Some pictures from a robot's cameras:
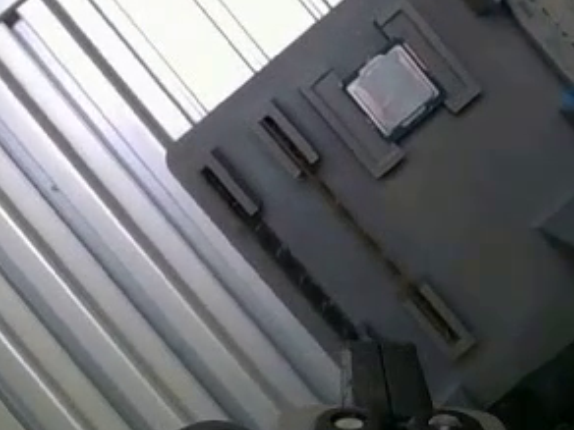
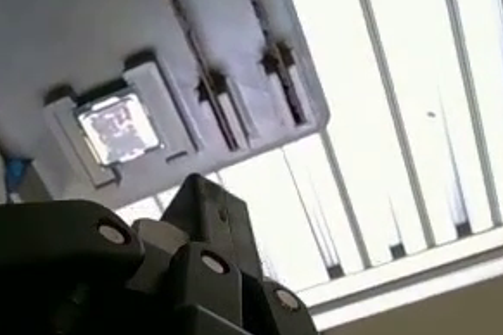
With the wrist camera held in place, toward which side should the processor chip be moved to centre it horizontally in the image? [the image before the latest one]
left

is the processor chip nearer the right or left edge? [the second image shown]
left

